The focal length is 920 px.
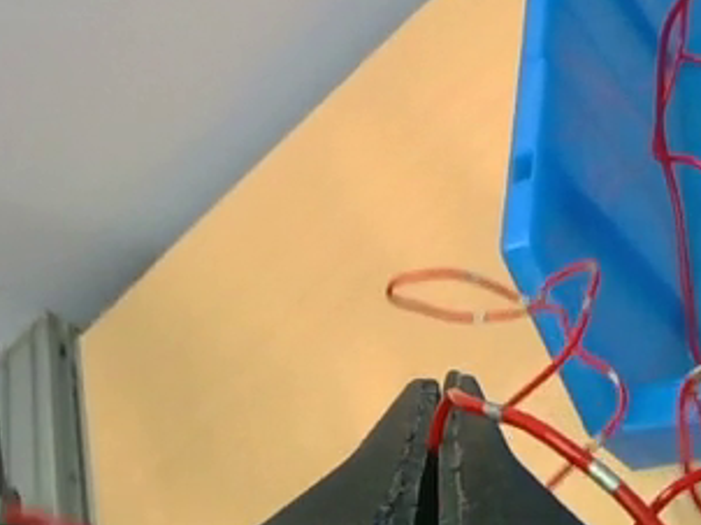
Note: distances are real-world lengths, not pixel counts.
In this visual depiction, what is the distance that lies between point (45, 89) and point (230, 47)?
12.3 centimetres

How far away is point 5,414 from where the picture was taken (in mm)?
663

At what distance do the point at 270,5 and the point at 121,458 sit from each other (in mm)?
310

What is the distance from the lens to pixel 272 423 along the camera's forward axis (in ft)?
1.566

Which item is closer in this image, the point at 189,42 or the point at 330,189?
the point at 330,189

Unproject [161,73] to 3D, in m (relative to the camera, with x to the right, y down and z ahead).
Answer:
(-0.126, -0.128, 0.645)

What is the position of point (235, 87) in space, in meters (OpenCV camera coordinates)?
(-0.079, -0.123, 0.664)

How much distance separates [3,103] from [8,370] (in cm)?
19.3

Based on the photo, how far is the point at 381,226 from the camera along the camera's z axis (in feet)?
1.654

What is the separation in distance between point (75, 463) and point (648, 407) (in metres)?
0.414

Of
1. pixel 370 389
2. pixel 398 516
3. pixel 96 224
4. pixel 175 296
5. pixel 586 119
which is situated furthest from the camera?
pixel 96 224

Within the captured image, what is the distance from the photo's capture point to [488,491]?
3.68 inches

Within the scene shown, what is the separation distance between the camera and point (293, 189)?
0.584 metres

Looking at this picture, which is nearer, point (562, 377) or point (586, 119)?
point (562, 377)

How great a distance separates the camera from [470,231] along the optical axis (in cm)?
45.4

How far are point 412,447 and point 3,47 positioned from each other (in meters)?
0.572

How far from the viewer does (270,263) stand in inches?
21.99

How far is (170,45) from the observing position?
0.637m

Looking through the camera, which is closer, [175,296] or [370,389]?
[370,389]

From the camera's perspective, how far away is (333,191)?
0.553 meters

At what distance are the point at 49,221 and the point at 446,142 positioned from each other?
1.064 feet

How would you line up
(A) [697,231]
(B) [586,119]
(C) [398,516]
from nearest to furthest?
1. (C) [398,516]
2. (B) [586,119]
3. (A) [697,231]

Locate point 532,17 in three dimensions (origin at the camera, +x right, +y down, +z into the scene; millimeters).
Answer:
(64, -86, 317)
